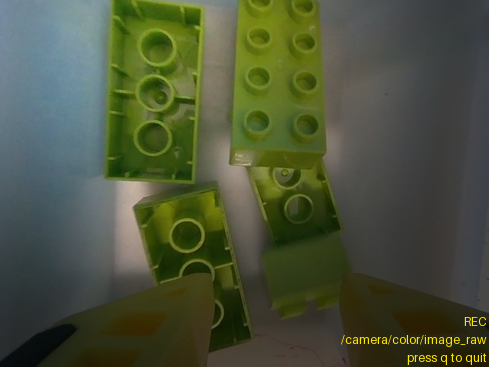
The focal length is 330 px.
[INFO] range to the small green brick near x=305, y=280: 12.4 centimetres.
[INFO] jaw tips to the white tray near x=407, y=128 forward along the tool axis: 2.9 centimetres.
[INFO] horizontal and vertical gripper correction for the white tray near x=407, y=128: Right 4.0 centimetres, up 3.7 centimetres.
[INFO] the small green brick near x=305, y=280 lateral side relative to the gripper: Right.
